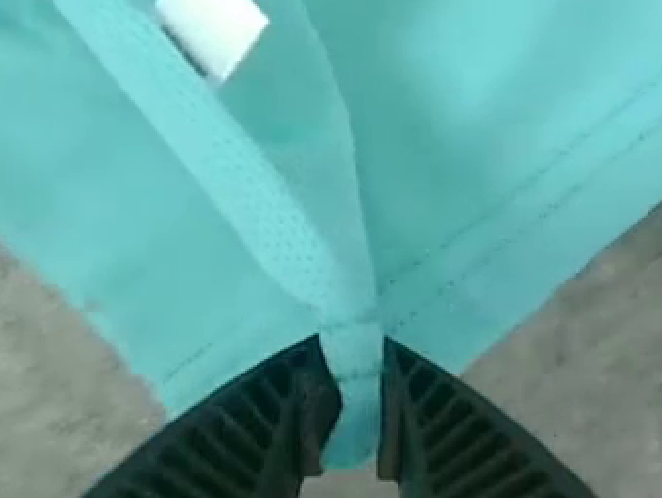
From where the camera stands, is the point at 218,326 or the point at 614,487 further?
the point at 614,487

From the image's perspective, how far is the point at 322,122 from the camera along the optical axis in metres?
0.169

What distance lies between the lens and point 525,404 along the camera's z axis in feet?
0.699

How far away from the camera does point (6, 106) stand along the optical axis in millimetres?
176

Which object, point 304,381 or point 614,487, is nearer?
point 304,381

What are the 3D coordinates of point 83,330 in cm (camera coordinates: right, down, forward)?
(-5.6, 1.8, 20.9)

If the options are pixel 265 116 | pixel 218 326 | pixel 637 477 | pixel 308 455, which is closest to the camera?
pixel 308 455

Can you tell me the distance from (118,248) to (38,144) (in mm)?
26

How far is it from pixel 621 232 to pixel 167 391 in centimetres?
10.4

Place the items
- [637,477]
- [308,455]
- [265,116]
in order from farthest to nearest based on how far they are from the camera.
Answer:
[637,477] → [265,116] → [308,455]

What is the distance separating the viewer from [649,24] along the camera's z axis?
164 mm

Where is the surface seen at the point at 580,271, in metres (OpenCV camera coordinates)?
(0.057, 0.005, 0.198)

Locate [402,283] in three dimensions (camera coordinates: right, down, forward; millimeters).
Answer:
(15, 7, 182)

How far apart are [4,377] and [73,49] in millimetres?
85

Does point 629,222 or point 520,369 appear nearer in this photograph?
point 629,222

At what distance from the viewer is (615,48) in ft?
0.544

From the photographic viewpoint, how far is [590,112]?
0.557 feet

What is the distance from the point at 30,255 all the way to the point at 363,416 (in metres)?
0.092

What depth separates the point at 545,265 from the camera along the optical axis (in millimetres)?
182

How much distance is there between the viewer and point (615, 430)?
21.6cm

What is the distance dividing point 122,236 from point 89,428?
60mm

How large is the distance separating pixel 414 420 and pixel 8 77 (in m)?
0.108

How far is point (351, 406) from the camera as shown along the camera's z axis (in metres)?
0.128
